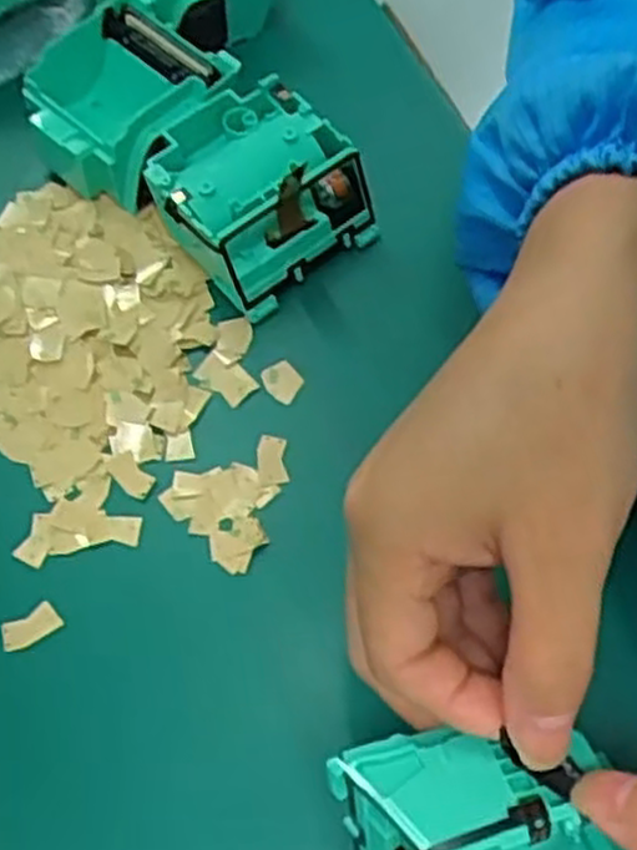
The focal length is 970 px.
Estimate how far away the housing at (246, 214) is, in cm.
39.8
